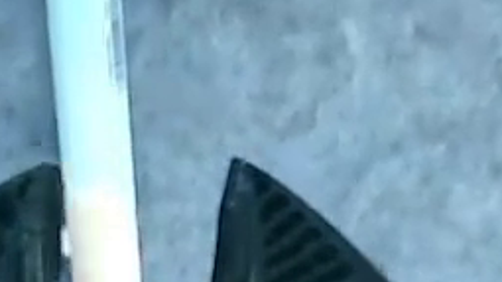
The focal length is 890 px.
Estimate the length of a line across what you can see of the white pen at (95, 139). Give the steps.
Actual size ≈ 1.2 cm
Edge pixels: (61, 142), (131, 136)
Size in pixels = √((131 − 61)² + (142 − 136)²) = 70 px
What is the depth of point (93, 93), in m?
0.142
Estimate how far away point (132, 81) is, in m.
0.153
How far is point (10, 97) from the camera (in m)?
0.155
